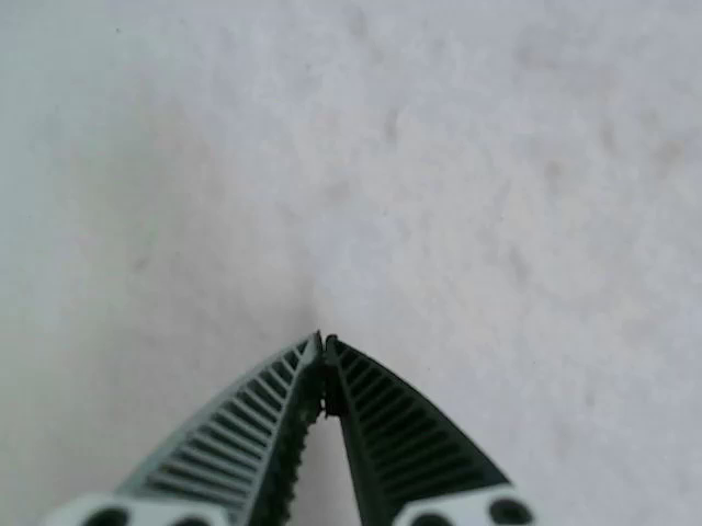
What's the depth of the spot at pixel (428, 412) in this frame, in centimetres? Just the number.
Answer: 9.7
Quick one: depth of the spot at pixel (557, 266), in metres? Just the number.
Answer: 0.126
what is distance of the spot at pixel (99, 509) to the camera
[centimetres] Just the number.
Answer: 7.4
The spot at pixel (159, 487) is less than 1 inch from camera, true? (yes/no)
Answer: No.
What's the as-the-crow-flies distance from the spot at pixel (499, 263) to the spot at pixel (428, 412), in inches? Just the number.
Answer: 1.9
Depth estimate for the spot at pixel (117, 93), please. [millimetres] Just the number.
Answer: 159
